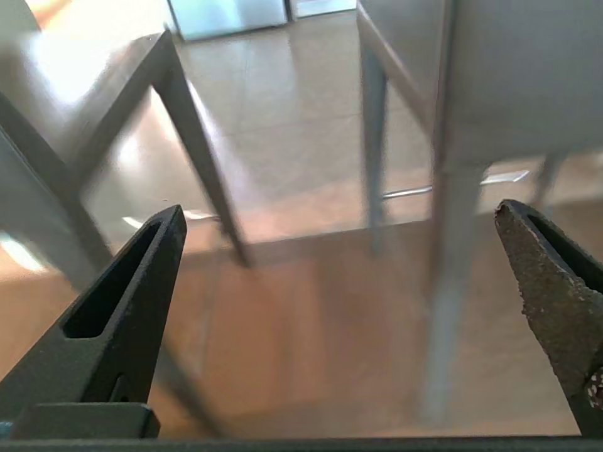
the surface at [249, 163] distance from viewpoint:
1305 mm.
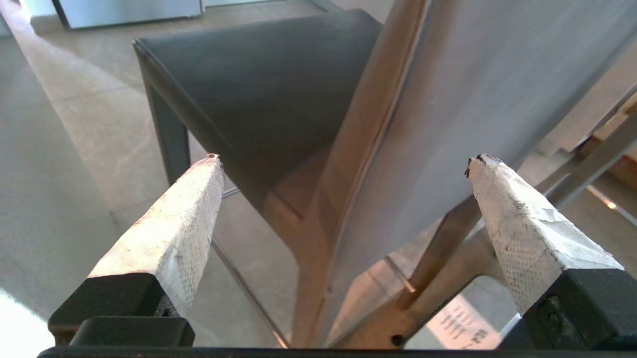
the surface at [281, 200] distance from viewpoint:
286 mm.
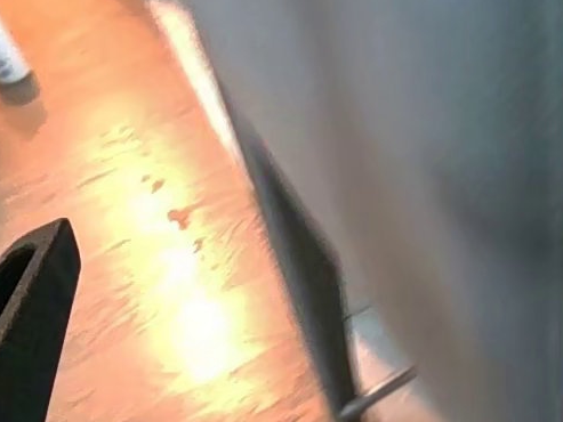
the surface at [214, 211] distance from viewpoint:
1149 mm.
